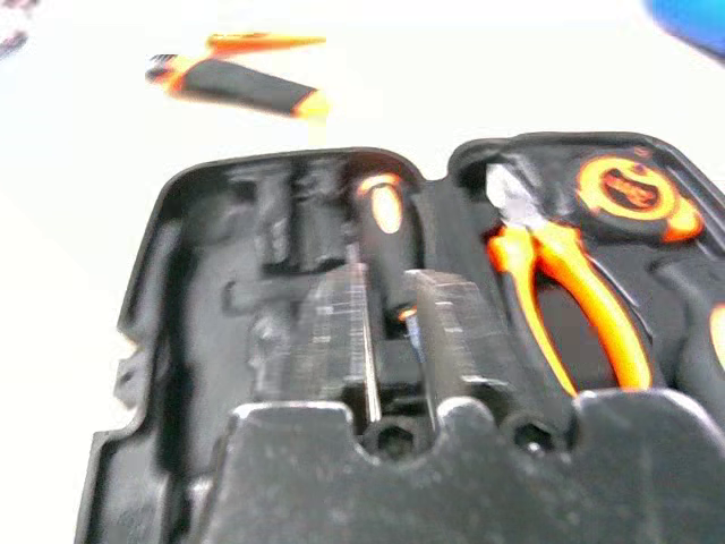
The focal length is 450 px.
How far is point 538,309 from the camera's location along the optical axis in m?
0.192

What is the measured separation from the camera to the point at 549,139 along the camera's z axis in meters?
0.246

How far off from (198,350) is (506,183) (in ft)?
0.553

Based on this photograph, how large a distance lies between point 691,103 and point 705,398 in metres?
0.258

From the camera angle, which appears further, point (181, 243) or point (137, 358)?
point (181, 243)

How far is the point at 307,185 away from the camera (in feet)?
0.754

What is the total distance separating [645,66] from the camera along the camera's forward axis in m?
0.349

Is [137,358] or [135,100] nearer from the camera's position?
[137,358]

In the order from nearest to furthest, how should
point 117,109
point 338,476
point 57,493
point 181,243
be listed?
point 338,476 < point 57,493 < point 181,243 < point 117,109

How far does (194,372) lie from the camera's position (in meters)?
0.185

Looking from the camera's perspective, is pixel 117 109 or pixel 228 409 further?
pixel 117 109

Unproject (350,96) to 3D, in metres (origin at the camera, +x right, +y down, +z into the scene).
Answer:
(-0.004, -0.120, 0.309)

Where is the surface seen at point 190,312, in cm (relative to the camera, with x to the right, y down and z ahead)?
(-7.4, 1.9, 20.1)

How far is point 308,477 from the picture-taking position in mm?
49

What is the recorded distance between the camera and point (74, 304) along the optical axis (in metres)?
0.205

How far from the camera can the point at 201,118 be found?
29.2 cm

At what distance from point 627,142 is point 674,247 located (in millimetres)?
71

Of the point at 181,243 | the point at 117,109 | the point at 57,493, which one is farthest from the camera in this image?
the point at 117,109

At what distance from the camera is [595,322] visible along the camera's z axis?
0.185m

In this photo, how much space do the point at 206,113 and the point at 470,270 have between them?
207 millimetres

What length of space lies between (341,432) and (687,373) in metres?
0.168

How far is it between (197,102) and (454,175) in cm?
18.5

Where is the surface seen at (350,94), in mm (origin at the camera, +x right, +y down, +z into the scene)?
(-5, -122, 311)
